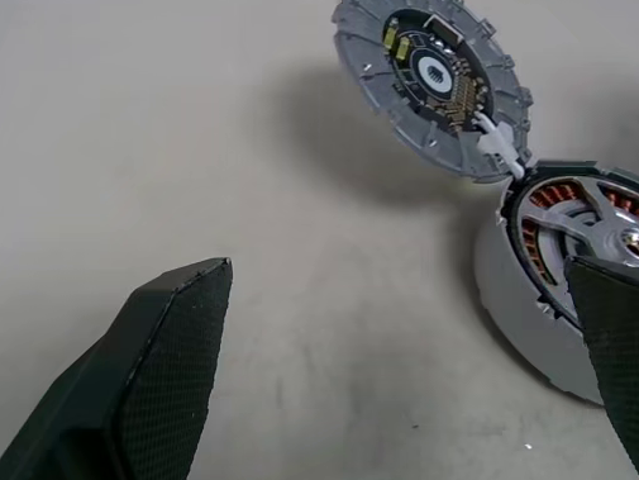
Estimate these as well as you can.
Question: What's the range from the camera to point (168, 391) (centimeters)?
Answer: 7.3 cm.

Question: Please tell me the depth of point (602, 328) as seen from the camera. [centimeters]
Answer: 8.7 cm.

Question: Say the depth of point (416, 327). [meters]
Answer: 0.149 m.

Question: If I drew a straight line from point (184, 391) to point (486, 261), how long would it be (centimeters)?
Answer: 9.9 cm.

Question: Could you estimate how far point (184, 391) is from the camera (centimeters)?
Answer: 7.9 cm.

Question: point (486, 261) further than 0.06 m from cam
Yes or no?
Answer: Yes.

